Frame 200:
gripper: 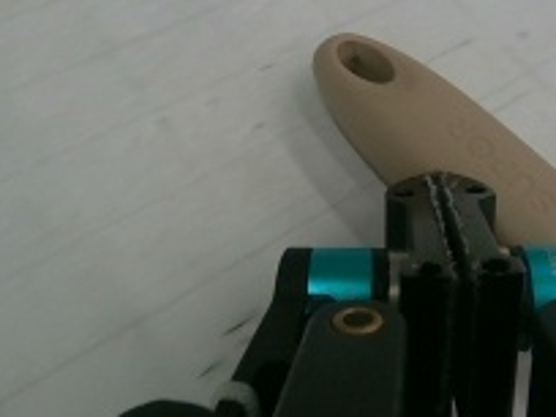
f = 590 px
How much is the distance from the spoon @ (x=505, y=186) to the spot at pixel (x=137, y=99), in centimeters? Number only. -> 7.8
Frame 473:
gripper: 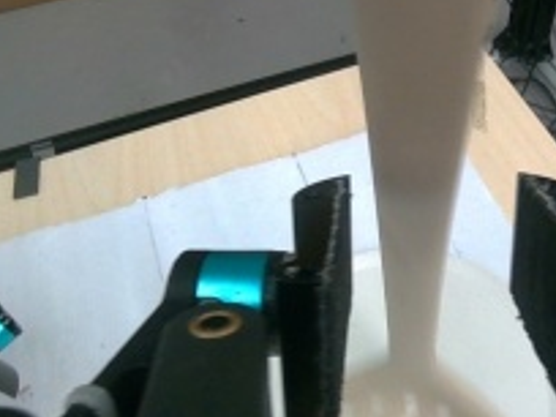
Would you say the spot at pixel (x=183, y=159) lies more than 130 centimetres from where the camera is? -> Nope
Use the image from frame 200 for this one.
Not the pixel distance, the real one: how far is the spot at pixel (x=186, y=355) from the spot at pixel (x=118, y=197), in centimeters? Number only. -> 3.4
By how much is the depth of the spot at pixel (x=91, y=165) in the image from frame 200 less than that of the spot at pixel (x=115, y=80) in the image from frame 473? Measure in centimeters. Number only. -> 149.4
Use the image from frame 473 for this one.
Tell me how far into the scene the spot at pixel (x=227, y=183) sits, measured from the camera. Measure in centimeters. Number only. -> 50.0
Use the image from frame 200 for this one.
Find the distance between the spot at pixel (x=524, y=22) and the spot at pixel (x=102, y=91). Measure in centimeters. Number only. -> 10.0
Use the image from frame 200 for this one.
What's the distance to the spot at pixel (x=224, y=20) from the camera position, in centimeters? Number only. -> 14.0
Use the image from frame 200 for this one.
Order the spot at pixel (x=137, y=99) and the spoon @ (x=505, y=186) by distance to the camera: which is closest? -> spoon @ (x=505, y=186)
